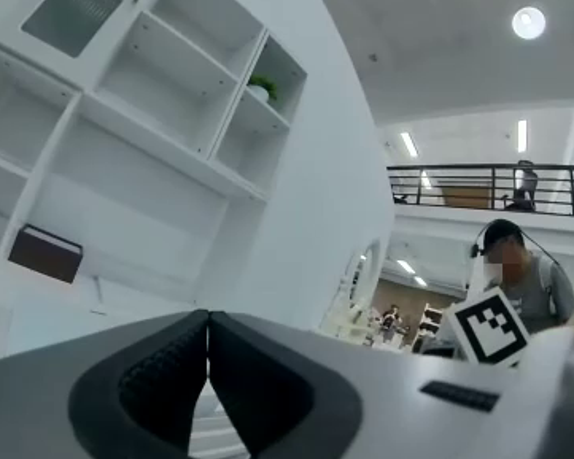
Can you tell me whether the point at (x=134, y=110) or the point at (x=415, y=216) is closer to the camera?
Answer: point at (x=134, y=110)
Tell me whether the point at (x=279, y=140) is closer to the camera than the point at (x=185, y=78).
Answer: nope
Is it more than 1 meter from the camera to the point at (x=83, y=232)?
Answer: nope
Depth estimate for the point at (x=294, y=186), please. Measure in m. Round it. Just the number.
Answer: 1.30
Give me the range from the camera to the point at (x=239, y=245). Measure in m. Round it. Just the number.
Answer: 0.88
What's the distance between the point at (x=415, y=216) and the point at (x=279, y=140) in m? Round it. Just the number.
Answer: 3.60
